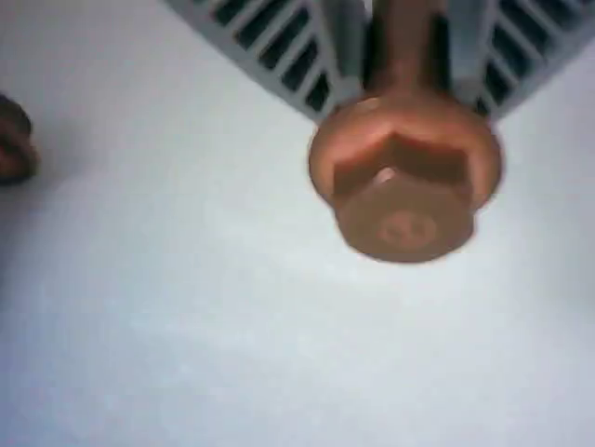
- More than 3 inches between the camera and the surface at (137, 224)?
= yes
